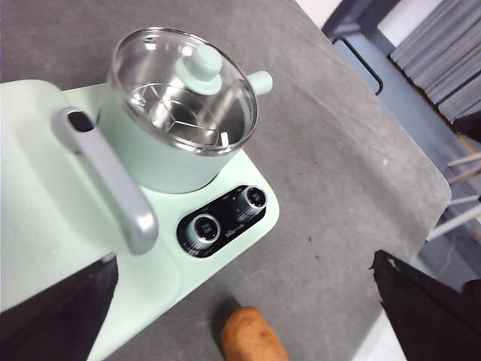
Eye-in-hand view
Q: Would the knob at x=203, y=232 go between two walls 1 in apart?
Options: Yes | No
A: No
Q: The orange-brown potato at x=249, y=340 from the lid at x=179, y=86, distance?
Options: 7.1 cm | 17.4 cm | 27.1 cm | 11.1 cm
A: 27.1 cm
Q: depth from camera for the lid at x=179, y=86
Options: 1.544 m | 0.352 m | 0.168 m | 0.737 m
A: 0.352 m
